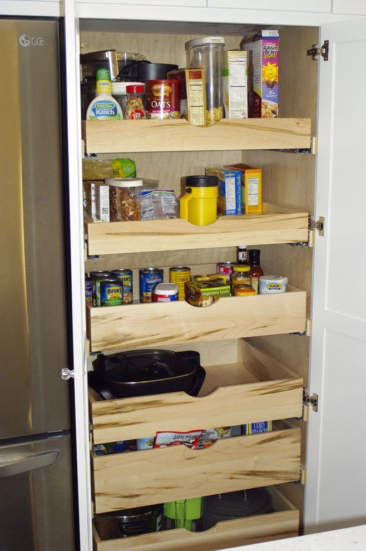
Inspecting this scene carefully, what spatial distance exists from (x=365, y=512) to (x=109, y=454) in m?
0.74

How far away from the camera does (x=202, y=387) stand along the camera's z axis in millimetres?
2100

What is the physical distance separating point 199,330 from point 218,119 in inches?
23.7

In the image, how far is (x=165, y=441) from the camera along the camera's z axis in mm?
1850

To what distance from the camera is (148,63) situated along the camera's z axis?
180cm

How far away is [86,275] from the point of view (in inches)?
77.0

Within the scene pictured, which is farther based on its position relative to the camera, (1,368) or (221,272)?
(221,272)

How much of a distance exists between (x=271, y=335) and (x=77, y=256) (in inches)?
41.1

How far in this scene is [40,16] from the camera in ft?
4.77

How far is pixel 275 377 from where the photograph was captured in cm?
204

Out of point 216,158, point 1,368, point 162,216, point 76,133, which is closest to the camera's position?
point 76,133

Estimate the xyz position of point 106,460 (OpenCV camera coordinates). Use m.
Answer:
(-0.22, 0.52, 1.76)

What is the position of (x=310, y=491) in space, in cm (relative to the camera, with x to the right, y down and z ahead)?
(40, 67, 194)

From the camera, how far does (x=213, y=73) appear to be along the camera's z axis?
178 centimetres

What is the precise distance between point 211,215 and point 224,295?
0.81ft

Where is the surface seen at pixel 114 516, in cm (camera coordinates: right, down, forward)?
(-21, 75, 194)

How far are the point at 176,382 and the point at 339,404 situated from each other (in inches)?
18.8

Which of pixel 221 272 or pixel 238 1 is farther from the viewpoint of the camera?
pixel 221 272

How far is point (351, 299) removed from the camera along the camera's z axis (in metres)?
1.69

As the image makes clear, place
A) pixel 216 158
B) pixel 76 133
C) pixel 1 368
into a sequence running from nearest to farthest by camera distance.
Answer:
pixel 76 133
pixel 1 368
pixel 216 158

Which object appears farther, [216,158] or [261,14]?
[216,158]

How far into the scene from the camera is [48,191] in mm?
1491

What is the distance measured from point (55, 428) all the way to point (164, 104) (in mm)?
915
